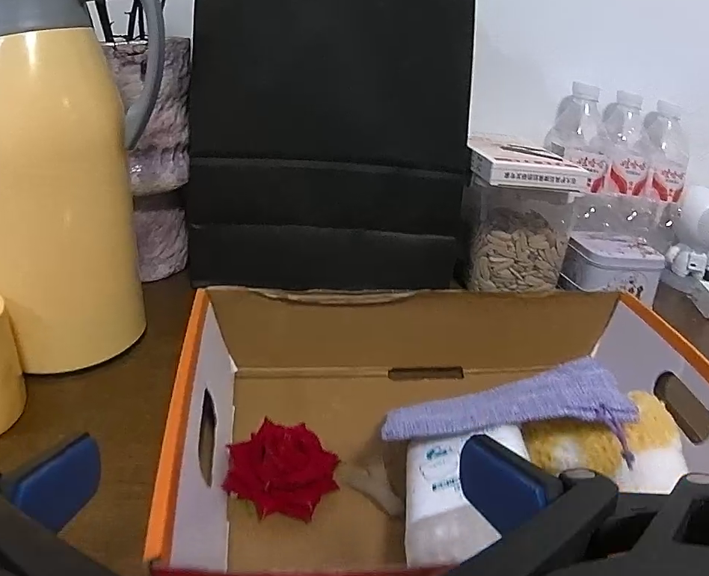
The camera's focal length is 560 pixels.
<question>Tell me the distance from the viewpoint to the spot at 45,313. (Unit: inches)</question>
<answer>Depth: 13.7 in.</answer>
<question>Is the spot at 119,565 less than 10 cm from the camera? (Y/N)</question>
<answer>N</answer>
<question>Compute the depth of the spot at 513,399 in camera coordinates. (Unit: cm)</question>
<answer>The spot at 513,399 sits about 28.6 cm away.</answer>
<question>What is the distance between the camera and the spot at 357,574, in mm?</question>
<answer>Its depth is about 171 mm.</answer>
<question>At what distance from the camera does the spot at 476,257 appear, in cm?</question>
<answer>Roughly 54.2 cm from the viewpoint.</answer>
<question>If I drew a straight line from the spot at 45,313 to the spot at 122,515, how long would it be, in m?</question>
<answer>roughly 0.166 m</answer>
